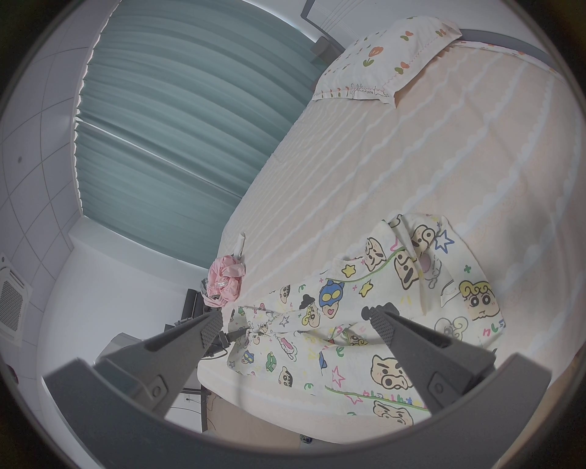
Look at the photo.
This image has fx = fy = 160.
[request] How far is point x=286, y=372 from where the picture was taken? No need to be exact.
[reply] 24 centimetres
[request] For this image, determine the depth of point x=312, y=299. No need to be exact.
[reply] 28 centimetres
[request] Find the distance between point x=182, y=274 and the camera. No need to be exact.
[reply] 229 centimetres
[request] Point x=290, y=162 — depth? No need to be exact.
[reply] 70 centimetres
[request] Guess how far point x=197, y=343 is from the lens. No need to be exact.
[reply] 6 centimetres
